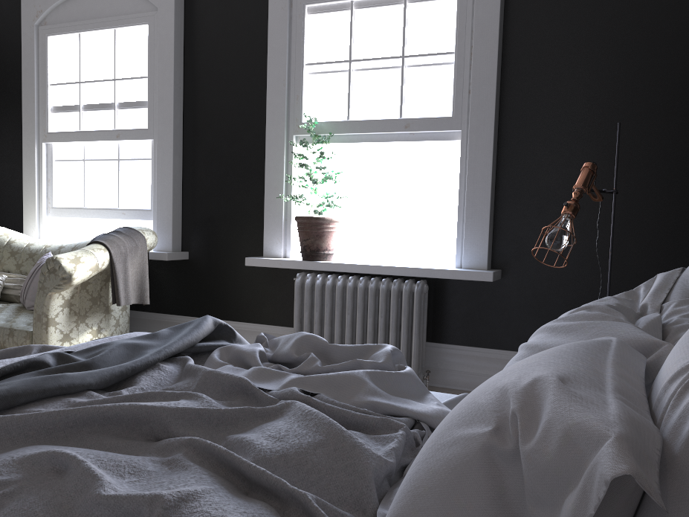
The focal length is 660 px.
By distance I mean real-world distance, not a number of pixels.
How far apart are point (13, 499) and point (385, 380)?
1.06 metres

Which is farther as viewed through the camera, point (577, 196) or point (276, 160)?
point (276, 160)

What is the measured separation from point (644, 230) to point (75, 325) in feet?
12.9

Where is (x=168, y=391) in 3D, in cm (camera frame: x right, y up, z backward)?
(-51, -39, -189)

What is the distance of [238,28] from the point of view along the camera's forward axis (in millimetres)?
5604

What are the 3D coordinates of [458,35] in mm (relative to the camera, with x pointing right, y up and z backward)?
(813, 1583, -4743)

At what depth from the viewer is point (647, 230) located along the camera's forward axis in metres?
4.40

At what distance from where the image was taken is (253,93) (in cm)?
557

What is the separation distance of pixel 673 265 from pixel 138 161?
14.7 ft

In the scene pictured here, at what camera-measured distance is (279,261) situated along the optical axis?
519 centimetres

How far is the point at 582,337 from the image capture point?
169 centimetres

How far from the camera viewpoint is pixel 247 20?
18.3 ft

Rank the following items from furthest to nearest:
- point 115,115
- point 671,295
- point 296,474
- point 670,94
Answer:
1. point 115,115
2. point 670,94
3. point 671,295
4. point 296,474

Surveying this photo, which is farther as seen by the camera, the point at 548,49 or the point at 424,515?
the point at 548,49

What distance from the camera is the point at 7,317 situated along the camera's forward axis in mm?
4843

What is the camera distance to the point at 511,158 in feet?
15.5

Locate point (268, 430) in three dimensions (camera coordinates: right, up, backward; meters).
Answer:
(-0.19, -0.42, -1.60)

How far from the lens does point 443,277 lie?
466cm

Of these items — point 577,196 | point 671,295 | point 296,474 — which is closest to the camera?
point 296,474

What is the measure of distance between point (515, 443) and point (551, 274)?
3860mm

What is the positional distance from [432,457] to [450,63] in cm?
411

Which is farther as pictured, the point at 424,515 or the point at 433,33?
the point at 433,33

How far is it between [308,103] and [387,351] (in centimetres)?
347
